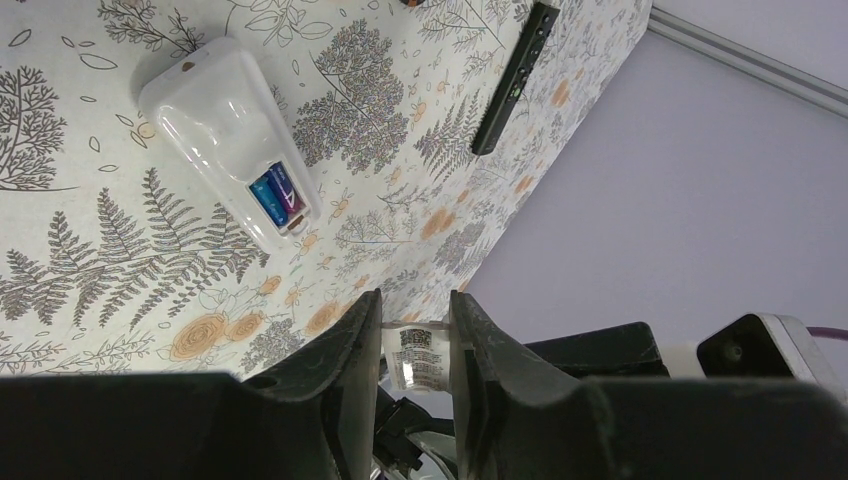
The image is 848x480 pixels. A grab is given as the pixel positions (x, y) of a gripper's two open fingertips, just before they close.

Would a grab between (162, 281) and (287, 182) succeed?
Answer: No

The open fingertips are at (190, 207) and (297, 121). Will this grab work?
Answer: Yes

